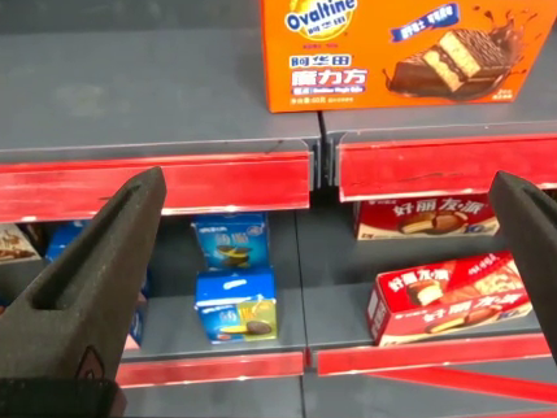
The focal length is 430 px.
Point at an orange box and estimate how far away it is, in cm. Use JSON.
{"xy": [408, 34], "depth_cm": 26.3}
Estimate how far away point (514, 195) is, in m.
0.12
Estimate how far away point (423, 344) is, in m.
0.57
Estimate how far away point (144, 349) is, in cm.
55.2
